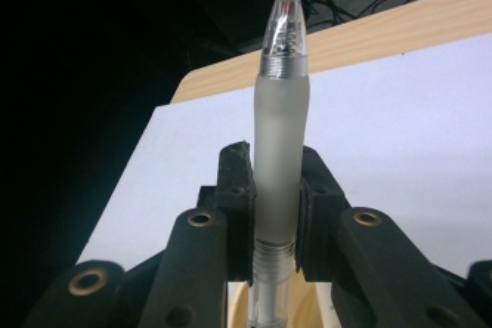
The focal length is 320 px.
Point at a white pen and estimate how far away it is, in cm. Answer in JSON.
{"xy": [282, 82], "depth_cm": 7.8}
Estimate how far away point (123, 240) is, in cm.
40.3
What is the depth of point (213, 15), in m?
1.528
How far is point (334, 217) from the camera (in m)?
0.080
